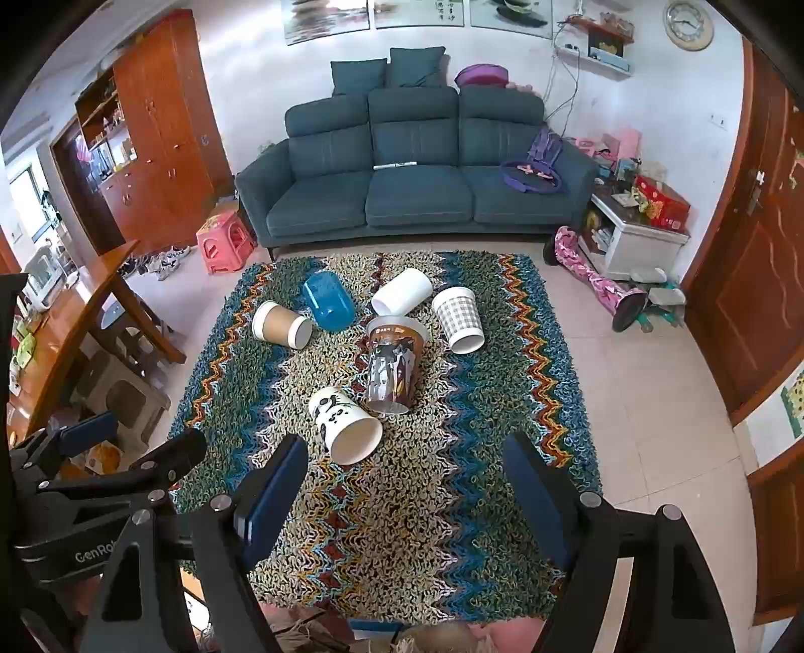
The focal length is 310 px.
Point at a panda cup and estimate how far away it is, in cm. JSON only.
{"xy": [344, 425], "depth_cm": 32.6}
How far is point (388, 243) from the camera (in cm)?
163.4
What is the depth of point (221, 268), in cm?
178.8
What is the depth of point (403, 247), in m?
1.607
